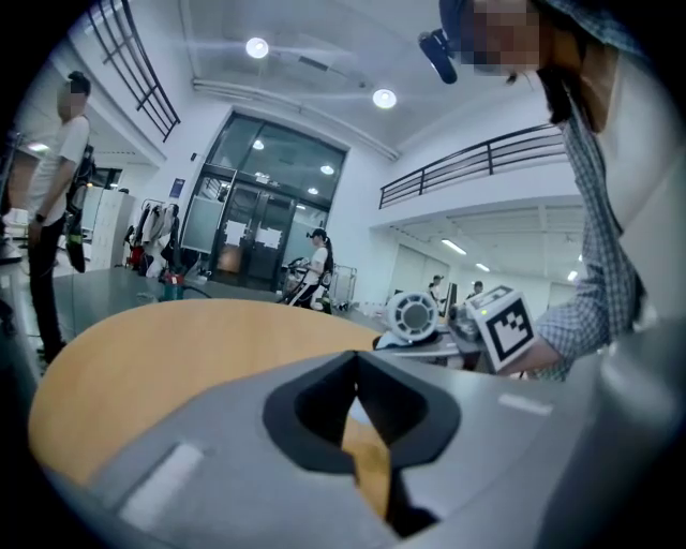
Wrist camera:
What distance is the point at <443, 355> from the camera at? In meters, please.
=> 0.15 metres
Next: the point at <326, 191> or the point at <485, 239>, which is closer to the camera?
=> the point at <485, 239>
Which one is deeper in the image, the point at <262, 188> or the point at <473, 257>?
=> the point at <473, 257>
From where this photo was taken, how far away is the point at <362, 307>? In meters, please.
=> 3.70 metres
